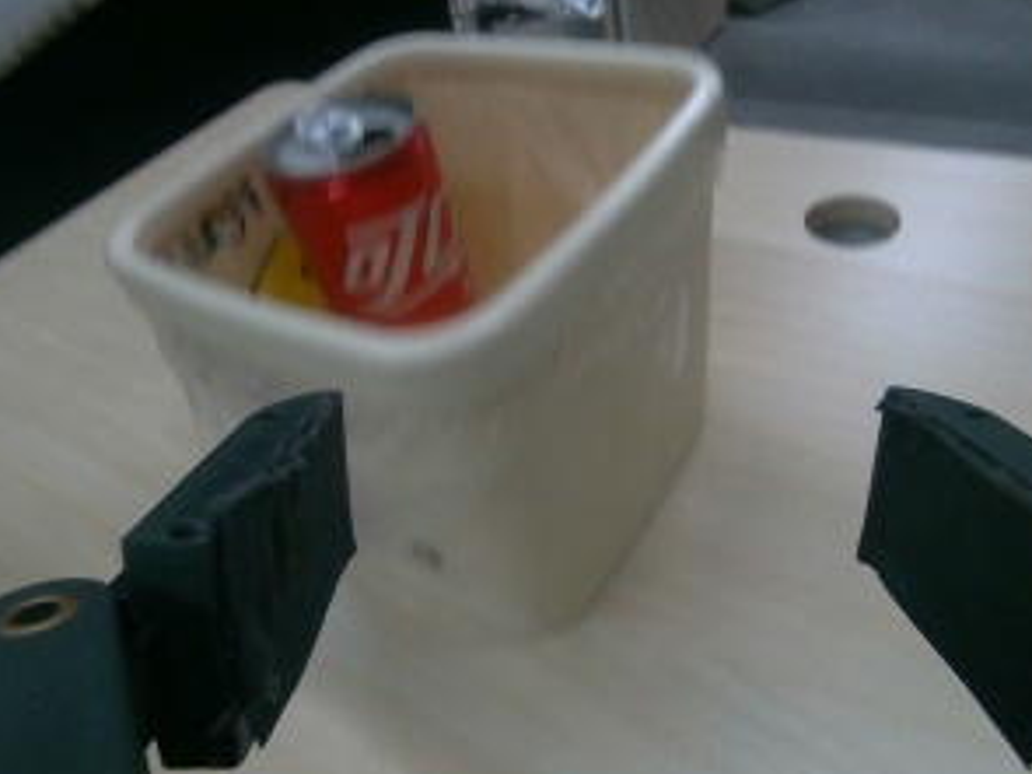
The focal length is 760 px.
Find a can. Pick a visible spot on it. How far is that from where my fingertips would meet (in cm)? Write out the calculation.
Where the fingertips would meet: pixel (597, 422), depth ≈ 11.2 cm
Can: pixel (376, 222), depth ≈ 24.6 cm
Ahead = object depth - fingertip depth = 24.6 - 11.2 = 13.4 cm
Right of the fingertips ≈ -6.1 cm
Down from the fingertips ≈ -5.7 cm
Straight-line distance = √(ahead² + right² + down²) = √(13.4² + (-6.1)² + (-5.7)²) = 15.8 cm
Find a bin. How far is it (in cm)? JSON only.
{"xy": [638, 309], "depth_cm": 23.1}
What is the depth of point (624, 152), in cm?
28.2
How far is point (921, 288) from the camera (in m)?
0.373
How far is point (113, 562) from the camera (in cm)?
34.0
